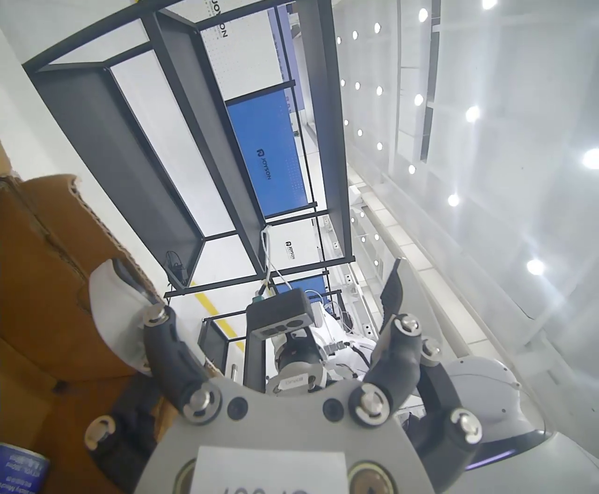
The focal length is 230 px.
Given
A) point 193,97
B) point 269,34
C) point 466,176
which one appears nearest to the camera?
point 193,97

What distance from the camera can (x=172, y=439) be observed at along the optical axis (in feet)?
0.17

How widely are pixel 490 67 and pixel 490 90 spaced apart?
0.32 metres

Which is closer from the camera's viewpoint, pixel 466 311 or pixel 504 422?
pixel 504 422

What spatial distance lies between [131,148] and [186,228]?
398 millimetres

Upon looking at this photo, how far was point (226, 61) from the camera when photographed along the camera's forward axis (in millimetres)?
2105

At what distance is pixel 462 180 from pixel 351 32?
394.7 cm

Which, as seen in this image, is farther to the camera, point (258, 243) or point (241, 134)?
point (241, 134)

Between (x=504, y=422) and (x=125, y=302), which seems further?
(x=504, y=422)

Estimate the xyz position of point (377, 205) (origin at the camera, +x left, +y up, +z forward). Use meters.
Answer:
(-2.376, 1.202, 5.803)

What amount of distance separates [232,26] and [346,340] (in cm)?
277.2

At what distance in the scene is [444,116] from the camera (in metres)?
3.91

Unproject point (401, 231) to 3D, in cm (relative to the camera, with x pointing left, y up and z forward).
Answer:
(-289.3, 48.9, 558.2)

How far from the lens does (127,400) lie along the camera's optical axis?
0.251 ft

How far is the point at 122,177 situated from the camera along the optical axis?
72.1 centimetres

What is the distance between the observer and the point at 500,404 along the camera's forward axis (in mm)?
345

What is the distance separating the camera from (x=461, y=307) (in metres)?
4.64

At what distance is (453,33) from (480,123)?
147.8 centimetres

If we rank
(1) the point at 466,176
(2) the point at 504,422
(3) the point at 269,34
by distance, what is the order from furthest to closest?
(1) the point at 466,176 → (3) the point at 269,34 → (2) the point at 504,422

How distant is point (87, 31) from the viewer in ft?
1.27

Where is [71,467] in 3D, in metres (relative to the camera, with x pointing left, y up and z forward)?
(0.202, -0.204, 0.179)

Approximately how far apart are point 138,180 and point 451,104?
16.631 ft

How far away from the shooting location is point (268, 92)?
2.28 meters
